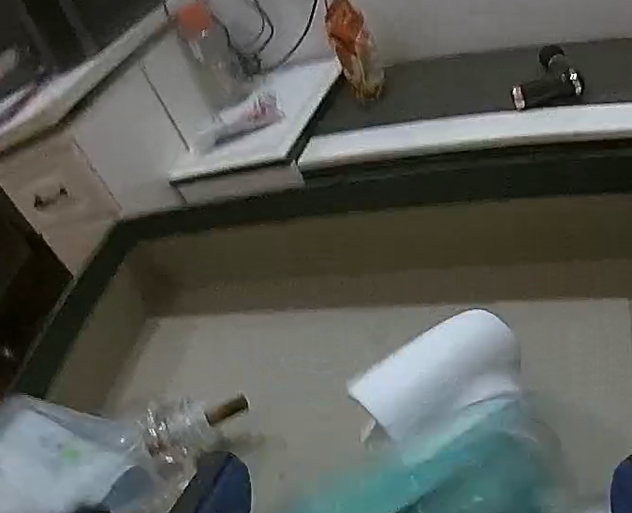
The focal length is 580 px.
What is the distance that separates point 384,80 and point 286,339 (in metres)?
1.03

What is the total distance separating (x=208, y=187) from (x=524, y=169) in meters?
1.01

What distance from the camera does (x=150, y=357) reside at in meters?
0.30

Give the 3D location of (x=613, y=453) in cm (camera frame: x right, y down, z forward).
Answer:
(9.8, 6.5, 16.5)

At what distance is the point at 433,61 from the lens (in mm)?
1186

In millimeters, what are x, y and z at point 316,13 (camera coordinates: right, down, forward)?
(-18, -546, 1224)

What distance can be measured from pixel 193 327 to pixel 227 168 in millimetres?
842

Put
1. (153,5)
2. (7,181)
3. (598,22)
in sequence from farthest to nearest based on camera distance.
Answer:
1. (153,5)
2. (7,181)
3. (598,22)

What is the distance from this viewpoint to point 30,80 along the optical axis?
127.1 cm

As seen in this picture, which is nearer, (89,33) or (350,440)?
(350,440)

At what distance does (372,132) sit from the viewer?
1.05 m

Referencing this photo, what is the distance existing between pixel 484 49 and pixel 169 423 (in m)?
1.14

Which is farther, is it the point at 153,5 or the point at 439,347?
the point at 153,5

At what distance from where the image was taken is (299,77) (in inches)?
50.39

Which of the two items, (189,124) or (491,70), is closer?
(491,70)

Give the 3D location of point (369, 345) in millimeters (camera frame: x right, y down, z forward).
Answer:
(23, 38, 246)

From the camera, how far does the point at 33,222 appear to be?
1.18 metres

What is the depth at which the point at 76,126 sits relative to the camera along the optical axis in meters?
0.99

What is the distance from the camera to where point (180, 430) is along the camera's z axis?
224 mm

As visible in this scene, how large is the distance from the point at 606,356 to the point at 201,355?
192mm

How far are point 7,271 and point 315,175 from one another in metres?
1.68

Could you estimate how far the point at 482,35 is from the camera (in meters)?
1.13

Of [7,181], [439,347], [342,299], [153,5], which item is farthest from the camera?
[153,5]
